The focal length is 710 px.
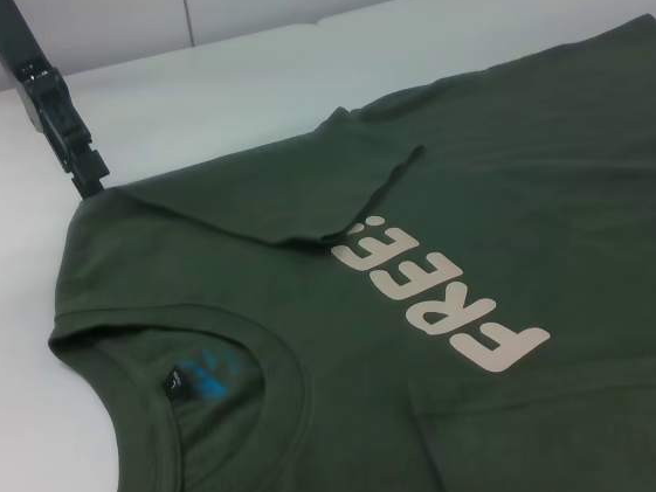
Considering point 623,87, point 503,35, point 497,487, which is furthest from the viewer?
point 503,35

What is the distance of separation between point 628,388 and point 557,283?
9.1 centimetres

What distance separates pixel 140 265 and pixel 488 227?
0.235 metres

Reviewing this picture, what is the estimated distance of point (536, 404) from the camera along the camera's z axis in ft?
1.112

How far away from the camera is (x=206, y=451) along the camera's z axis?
1.086 ft

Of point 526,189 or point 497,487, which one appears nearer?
point 497,487

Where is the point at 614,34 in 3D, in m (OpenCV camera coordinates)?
(0.315, -0.233, 0.795)

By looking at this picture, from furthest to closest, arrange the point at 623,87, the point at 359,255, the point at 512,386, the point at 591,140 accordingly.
1. the point at 623,87
2. the point at 591,140
3. the point at 359,255
4. the point at 512,386

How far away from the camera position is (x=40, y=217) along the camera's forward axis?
0.554 m

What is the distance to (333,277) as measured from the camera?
44.4 cm

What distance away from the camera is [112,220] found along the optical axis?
52.7 cm

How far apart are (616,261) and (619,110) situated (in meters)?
0.242

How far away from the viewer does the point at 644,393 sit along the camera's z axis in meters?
0.340

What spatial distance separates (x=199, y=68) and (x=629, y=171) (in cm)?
50.7

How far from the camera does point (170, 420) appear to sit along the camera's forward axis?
34.9cm

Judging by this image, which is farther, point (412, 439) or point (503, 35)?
point (503, 35)

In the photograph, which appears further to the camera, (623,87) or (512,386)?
(623,87)

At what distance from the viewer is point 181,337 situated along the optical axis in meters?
0.402

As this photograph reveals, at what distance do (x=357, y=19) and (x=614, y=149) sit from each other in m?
0.490

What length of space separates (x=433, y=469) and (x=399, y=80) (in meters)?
0.516

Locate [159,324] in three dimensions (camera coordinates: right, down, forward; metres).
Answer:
(-0.099, 0.046, 0.414)

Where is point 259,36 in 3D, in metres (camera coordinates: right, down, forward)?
(-0.089, -0.271, 0.926)

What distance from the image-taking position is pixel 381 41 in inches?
34.09
